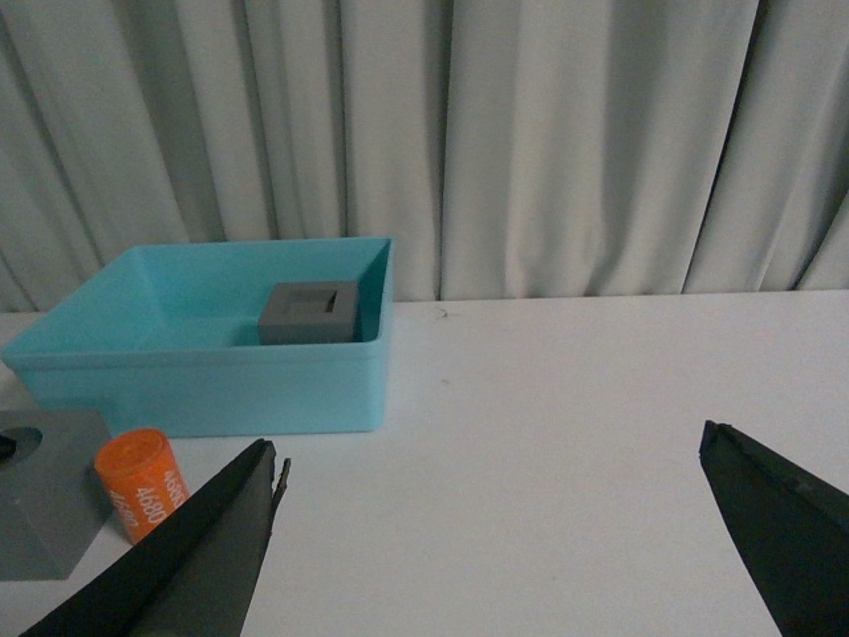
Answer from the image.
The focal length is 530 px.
Input: how far do the fingers have to go forward to get to the orange cylinder
Answer in mm.
Output: In the gripper's forward direction, the gap from the tips to the orange cylinder measures 172 millimeters.
Input: how much up/down does the arm need to go, in the gripper's frame, to face the orange cylinder straight on
Answer in mm.
Output: The gripper-frame vertical offset from the gripper line to the orange cylinder comes out to 193 millimeters down.
Input: Should the TCP slide left or right to align with the orange cylinder?
Output: To reach the orange cylinder, the hand has to go left.
